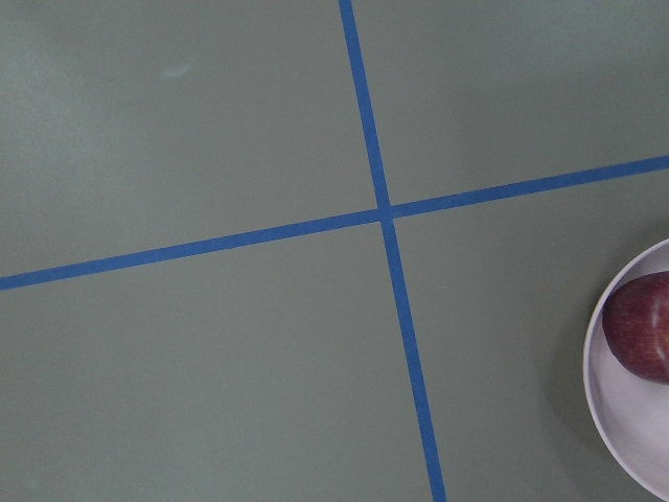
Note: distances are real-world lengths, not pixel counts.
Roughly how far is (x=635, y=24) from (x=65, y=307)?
49.9 centimetres

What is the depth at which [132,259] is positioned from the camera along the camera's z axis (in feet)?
1.244

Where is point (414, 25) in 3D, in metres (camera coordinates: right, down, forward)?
(0.063, -0.179, 0.383)

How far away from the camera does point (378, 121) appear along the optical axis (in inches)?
14.94

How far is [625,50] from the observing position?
377 mm

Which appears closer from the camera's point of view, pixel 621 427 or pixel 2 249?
pixel 621 427

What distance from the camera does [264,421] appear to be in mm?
371

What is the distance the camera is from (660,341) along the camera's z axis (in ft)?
1.002

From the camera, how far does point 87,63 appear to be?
0.387m

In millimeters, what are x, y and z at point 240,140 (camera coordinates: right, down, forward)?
(-73, -88, 381)

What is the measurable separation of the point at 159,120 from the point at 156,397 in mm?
216

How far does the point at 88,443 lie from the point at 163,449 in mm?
59

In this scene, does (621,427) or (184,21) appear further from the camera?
(184,21)

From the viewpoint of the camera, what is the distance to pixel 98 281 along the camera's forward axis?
1.243 feet

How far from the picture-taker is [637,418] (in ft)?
1.177

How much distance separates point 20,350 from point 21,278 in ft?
0.185

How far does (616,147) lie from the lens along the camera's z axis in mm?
374

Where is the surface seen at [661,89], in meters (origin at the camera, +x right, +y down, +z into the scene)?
(0.254, -0.127, 0.375)

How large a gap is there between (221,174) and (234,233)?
0.048 meters

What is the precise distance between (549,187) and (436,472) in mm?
233
